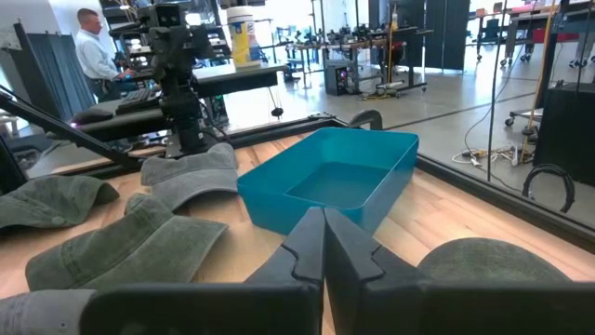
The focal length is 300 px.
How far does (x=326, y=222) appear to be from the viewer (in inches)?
3.56

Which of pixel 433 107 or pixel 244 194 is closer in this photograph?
pixel 244 194

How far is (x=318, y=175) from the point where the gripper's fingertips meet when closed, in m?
0.445

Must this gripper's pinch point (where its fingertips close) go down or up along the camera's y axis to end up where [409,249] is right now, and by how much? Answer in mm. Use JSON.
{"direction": "down", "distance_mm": 73}

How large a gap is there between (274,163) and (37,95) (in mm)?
3705

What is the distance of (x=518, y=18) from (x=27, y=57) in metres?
4.831

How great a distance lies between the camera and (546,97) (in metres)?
1.923

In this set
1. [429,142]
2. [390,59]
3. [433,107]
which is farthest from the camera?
[390,59]

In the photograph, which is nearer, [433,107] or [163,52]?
[163,52]

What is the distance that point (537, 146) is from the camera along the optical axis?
2.061 metres

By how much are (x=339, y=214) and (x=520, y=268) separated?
0.238 meters

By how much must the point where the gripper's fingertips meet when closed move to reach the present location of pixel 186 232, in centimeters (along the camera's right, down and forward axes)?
(-14.0, 5.7, 25.2)

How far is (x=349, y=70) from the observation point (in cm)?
497.7

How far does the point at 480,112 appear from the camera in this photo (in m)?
3.502

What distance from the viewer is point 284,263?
6.5cm

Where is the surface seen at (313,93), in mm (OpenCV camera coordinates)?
(330, -1319, 5249)

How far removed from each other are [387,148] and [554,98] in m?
2.048

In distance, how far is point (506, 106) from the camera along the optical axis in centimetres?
355.8

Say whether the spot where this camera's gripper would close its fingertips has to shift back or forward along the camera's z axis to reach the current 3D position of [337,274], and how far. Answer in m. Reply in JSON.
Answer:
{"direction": "back", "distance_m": 0.028}

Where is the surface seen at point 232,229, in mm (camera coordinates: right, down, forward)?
(-88, 85, 427)

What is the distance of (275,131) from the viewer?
2.592 ft

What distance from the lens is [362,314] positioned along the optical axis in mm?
63

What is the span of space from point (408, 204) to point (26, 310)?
0.437 meters

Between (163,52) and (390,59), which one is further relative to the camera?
(390,59)

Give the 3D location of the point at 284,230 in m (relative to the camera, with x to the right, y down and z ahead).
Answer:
(-0.013, 0.078, 0.387)

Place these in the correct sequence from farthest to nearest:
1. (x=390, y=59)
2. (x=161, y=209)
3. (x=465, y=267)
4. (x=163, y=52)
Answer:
(x=390, y=59)
(x=163, y=52)
(x=161, y=209)
(x=465, y=267)

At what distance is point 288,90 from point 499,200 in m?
5.145
